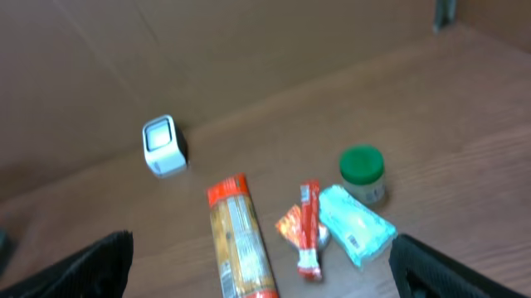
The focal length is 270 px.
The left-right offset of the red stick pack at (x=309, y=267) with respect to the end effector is 6.4 centimeters right.
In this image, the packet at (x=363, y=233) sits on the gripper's right.
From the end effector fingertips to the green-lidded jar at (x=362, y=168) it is 34.0 centimeters.
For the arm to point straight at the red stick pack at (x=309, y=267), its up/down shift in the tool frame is 24.1 centimeters down.
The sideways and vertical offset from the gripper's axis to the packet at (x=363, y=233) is 14.7 centimeters right and 20.8 centimeters down.
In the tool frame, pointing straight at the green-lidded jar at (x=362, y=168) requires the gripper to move down.
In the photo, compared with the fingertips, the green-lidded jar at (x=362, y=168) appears higher.
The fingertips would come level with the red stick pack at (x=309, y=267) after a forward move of 20.3 centimeters.
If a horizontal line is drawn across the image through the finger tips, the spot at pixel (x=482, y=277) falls below it.
